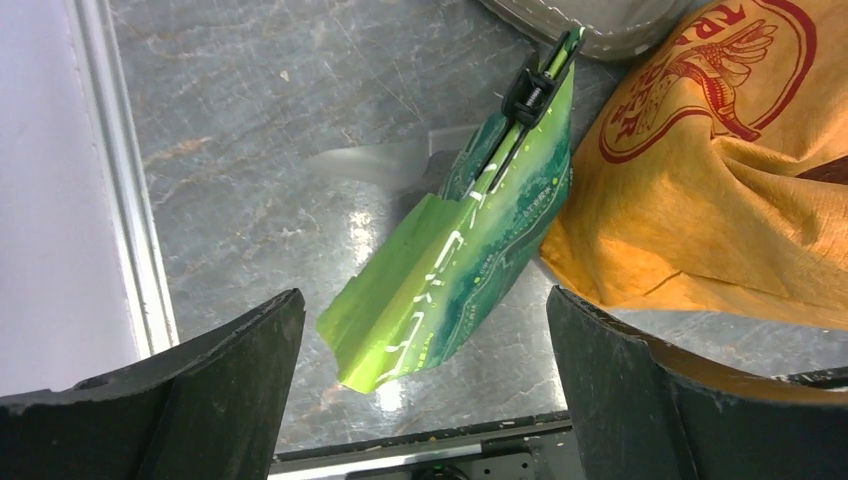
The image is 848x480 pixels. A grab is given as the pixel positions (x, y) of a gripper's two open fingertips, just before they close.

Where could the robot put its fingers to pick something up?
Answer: [[433, 167], [544, 249]]

